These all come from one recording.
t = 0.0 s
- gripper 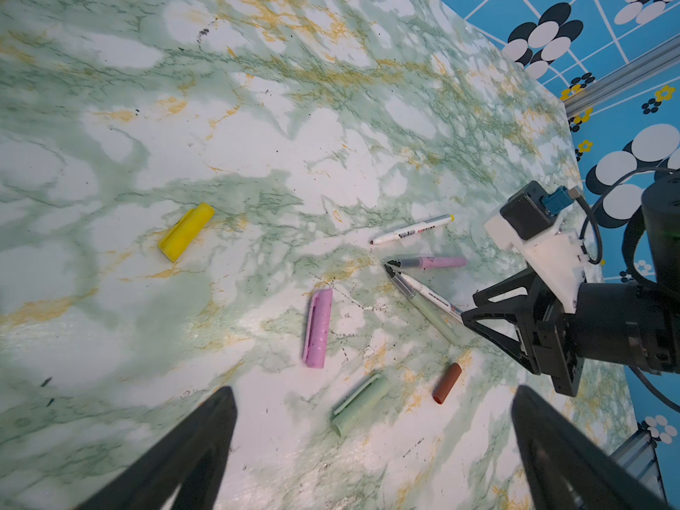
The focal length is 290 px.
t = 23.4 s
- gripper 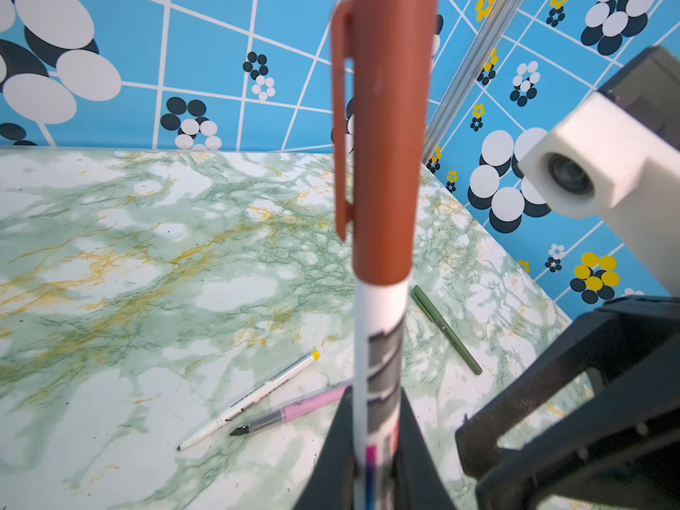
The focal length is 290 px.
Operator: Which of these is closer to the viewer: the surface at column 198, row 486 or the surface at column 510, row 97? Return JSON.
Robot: {"value": "surface at column 198, row 486"}
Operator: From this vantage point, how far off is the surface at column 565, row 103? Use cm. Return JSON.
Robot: {"value_cm": 52.8}
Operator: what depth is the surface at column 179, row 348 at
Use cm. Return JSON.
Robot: {"value_cm": 28.0}
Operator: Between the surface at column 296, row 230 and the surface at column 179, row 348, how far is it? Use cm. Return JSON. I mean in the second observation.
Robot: {"value_cm": 20.1}
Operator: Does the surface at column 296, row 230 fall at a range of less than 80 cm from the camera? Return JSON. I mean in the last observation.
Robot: {"value": true}
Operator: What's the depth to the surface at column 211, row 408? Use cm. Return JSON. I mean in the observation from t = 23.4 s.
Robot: {"value_cm": 26.0}
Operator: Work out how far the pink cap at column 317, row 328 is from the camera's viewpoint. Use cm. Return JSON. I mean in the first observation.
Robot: {"value_cm": 23.1}
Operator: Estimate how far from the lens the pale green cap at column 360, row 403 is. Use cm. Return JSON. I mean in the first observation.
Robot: {"value_cm": 23.8}
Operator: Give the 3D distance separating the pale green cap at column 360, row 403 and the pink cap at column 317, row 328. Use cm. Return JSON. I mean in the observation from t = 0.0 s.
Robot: {"value_cm": 6.9}
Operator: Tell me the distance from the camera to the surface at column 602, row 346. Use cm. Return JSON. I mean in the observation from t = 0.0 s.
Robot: {"value_cm": 19.4}
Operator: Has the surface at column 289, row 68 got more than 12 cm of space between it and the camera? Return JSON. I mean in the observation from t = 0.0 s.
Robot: {"value": true}
